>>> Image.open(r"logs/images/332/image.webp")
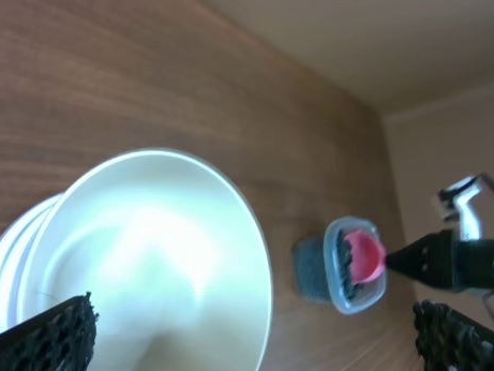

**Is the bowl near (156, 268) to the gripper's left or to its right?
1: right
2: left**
2

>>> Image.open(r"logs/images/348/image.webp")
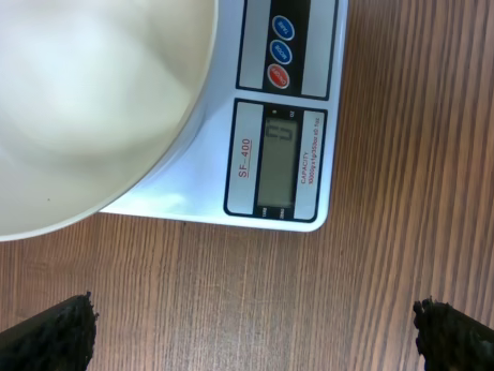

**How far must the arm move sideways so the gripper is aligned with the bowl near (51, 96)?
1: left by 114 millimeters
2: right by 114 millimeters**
1

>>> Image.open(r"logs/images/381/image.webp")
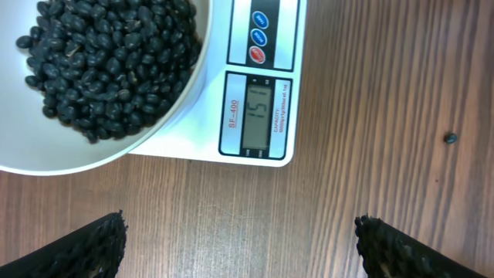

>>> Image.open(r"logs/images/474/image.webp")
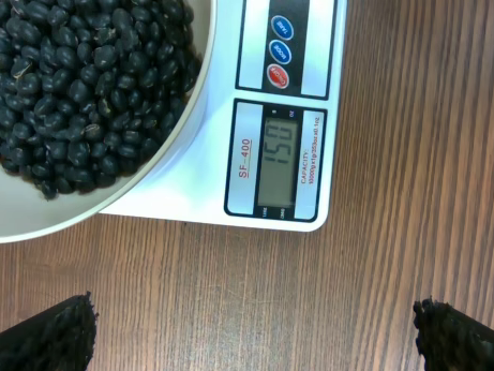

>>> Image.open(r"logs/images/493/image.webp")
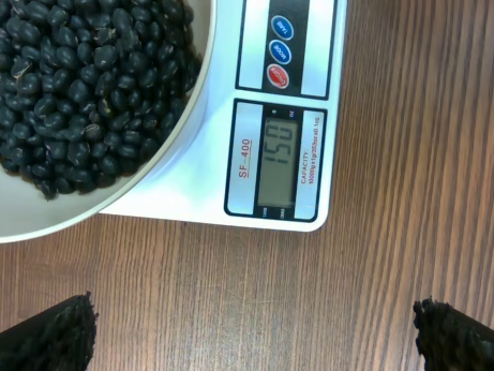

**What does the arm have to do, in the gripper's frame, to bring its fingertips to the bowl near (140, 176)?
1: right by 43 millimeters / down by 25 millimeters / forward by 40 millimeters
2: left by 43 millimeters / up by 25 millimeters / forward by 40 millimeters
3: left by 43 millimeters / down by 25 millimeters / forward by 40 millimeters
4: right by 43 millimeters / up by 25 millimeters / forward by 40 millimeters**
2

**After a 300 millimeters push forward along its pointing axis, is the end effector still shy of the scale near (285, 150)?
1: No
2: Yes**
1

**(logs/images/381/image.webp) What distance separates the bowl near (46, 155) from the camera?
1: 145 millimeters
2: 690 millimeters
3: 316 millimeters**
1

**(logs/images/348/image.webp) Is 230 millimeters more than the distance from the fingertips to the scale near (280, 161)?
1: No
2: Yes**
2

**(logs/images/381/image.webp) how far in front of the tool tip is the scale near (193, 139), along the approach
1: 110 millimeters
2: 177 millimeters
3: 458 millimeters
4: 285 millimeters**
1

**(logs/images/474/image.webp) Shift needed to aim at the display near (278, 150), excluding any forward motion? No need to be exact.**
right by 8 millimeters / up by 5 millimeters

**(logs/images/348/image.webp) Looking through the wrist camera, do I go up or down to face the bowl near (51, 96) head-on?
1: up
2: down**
1

